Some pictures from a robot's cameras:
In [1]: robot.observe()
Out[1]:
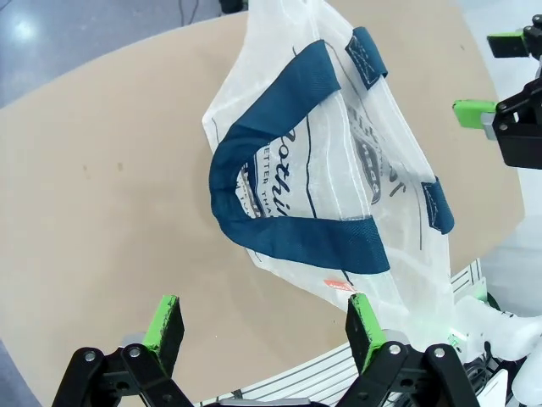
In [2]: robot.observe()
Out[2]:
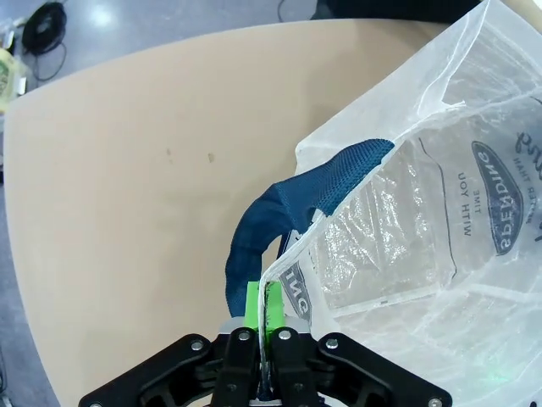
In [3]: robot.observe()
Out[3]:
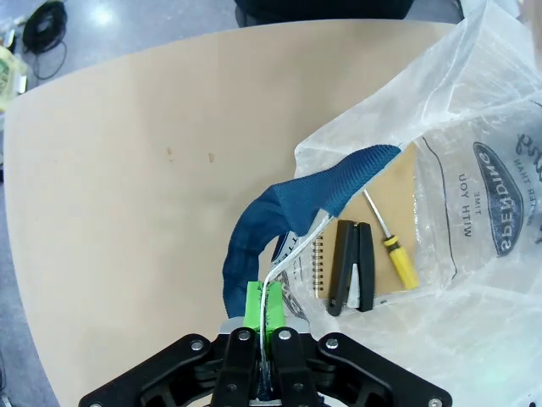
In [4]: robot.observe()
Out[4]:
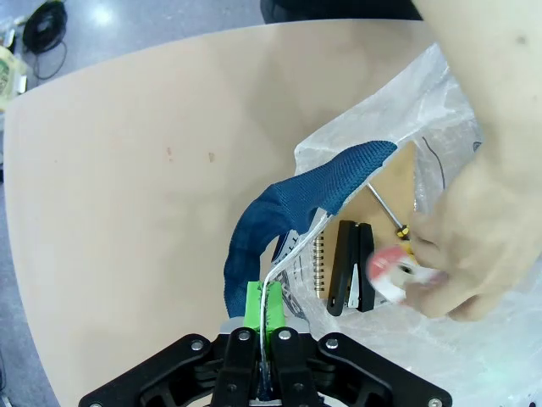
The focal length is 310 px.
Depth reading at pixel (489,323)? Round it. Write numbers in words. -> forty centimetres
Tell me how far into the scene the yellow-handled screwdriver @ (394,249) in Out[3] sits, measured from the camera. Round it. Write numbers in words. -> thirty-eight centimetres
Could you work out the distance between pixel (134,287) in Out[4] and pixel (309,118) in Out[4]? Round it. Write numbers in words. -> thirty-four centimetres
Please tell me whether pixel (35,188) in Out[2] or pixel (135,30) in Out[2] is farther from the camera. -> pixel (135,30) in Out[2]
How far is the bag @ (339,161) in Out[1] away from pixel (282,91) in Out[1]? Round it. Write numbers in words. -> seven centimetres
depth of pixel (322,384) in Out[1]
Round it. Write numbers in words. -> sixty-four centimetres
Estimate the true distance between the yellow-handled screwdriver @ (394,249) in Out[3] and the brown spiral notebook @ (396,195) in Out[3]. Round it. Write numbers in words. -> eight centimetres
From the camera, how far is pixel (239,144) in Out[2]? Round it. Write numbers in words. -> forty centimetres
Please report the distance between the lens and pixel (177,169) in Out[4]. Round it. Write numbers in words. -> thirty-nine centimetres
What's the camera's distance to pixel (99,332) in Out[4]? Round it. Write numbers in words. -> thirty-eight centimetres
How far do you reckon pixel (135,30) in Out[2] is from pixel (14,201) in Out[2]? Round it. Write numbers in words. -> one hundred thirty-two centimetres
